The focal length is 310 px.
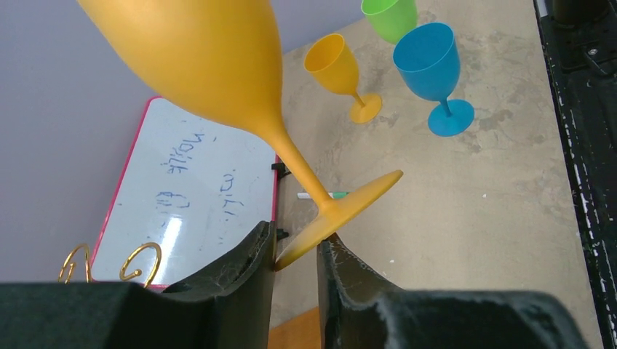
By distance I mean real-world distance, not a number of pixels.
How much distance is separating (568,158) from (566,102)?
88 mm

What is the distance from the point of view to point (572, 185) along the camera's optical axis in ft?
1.274

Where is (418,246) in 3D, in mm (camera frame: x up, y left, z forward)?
(-103, -158, 468)

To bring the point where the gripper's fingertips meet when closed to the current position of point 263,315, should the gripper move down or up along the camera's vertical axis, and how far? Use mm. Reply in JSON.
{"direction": "down", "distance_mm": 22}

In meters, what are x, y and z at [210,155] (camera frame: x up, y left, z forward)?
(0.046, 0.217, 0.663)

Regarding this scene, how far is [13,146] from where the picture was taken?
0.508m

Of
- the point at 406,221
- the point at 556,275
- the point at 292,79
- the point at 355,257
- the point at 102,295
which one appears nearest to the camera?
the point at 102,295

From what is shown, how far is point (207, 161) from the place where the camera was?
25.72 inches

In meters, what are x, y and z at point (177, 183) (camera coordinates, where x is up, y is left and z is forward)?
(-0.012, 0.267, 0.612)

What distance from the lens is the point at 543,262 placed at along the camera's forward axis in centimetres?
37.2

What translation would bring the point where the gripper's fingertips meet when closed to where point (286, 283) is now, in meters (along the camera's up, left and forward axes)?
(-0.171, 0.042, 0.426)

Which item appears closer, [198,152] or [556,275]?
[556,275]

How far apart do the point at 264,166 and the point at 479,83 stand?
0.440 meters

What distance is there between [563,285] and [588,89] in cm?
26.8

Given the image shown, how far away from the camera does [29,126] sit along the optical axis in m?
0.528

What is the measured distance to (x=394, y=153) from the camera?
566mm

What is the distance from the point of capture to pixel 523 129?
1.491ft

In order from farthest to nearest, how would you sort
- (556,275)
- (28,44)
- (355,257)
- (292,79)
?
1. (292,79)
2. (28,44)
3. (556,275)
4. (355,257)

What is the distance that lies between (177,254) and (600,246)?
23.49 inches

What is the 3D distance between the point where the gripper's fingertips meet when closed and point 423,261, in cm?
36.2

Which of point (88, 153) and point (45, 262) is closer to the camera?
point (45, 262)

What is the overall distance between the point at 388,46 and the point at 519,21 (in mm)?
251

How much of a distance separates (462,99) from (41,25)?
76.4 cm

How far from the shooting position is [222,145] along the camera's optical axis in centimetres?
68.2

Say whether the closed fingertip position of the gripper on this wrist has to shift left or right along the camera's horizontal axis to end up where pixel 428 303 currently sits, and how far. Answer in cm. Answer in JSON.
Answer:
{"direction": "right", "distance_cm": 2.0}

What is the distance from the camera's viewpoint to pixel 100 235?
53.3 cm
